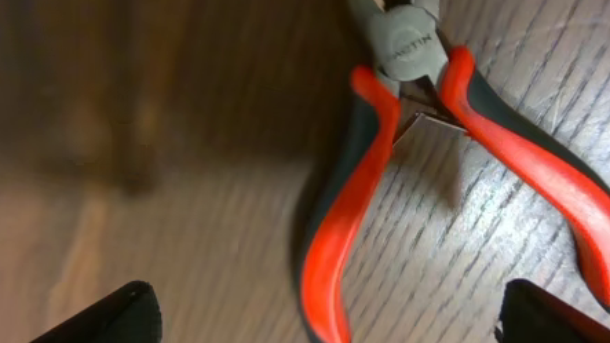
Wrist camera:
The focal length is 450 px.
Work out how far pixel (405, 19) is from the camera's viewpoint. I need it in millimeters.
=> Maybe 88 millimeters.
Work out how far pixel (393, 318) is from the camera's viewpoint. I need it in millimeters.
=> Maybe 132 millimeters.
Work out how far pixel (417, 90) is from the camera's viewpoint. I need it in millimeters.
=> Maybe 102 millimeters.
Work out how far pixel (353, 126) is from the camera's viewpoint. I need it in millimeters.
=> Maybe 100 millimeters.
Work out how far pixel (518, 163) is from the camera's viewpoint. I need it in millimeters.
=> Maybe 96 millimeters.
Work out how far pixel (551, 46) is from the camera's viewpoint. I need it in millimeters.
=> Maybe 95 millimeters.
